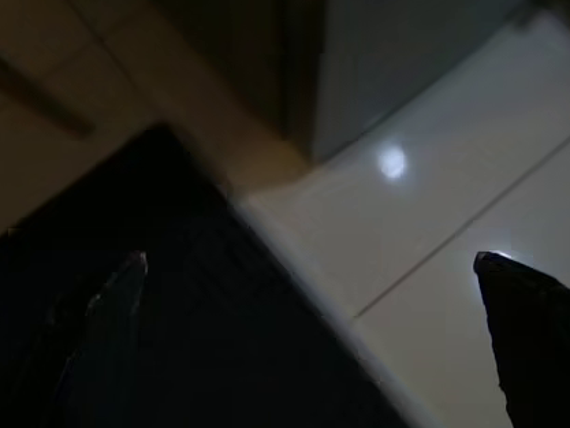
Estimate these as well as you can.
The point at (28, 36) appears at a camera distance of 78.2 cm.
From where the picture was taken, the point at (84, 14) is about 79.2 cm away.
Of the point at (334, 148) and the point at (100, 69), the one sitting further away is the point at (100, 69).
The camera depth at the point at (204, 285) is 64.1 cm.
Measured in 3D, the distance from the point at (265, 328) to the point at (204, 285) is 8.8 cm.
